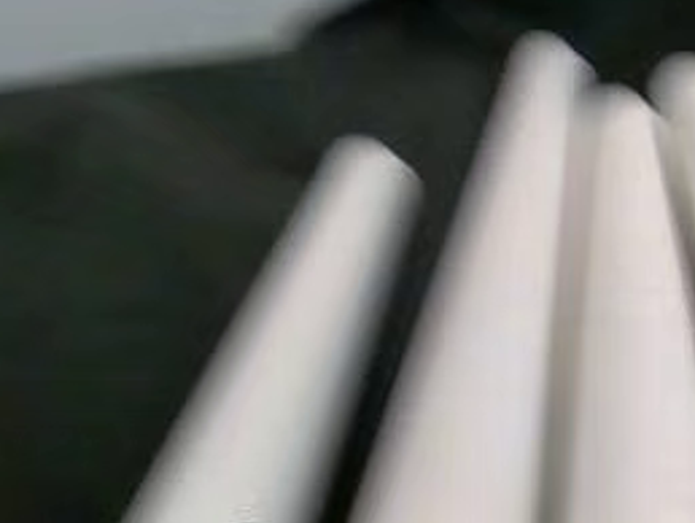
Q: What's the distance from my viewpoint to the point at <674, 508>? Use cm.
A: The depth is 16 cm.
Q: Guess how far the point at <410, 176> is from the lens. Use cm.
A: Maybe 31 cm.
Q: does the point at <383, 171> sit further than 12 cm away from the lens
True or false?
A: true
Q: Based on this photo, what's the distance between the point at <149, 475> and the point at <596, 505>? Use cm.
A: About 9 cm apart.
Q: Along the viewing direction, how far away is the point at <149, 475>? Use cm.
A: That's 22 cm.
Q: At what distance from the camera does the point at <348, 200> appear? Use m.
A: I'd say 0.28 m.
